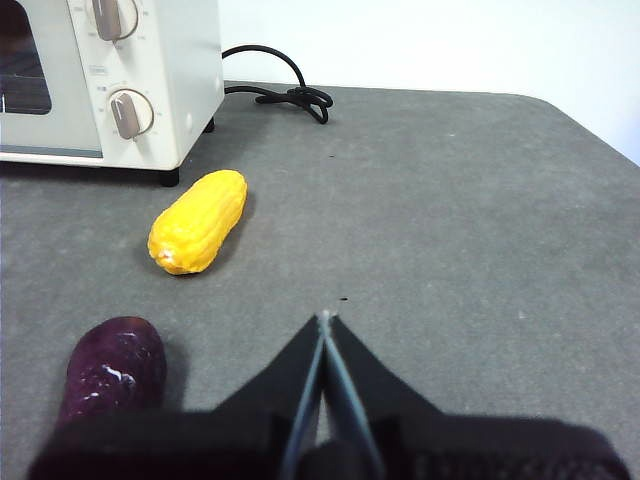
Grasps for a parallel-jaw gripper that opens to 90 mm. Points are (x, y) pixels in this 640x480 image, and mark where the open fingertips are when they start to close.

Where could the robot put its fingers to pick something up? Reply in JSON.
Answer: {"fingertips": [[144, 235], [255, 238]]}

